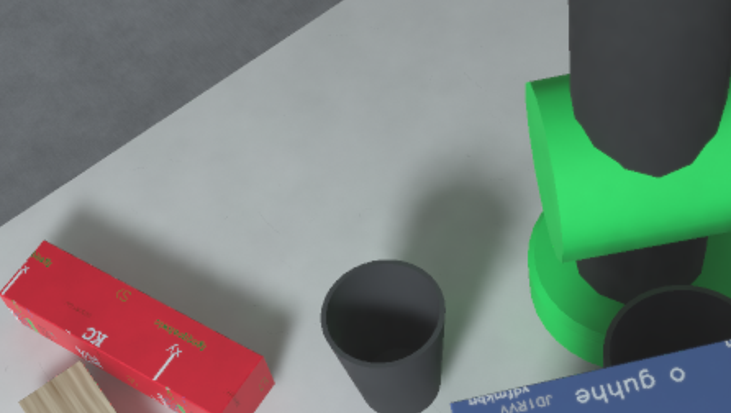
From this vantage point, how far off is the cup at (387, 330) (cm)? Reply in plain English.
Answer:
The camera is 77.9 cm from the cup at (387, 330).
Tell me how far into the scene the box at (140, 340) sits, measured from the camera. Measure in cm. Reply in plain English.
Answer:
Roughly 78.3 cm from the viewpoint.
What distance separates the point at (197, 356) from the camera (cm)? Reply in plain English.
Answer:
The camera is 77.1 cm from the point at (197, 356).
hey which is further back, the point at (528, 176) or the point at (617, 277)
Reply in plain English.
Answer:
It would be the point at (528, 176).
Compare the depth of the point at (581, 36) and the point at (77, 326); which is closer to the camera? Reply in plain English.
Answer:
Going with the point at (581, 36).
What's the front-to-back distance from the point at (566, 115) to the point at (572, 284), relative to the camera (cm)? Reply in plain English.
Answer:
Estimated 10.7 cm.
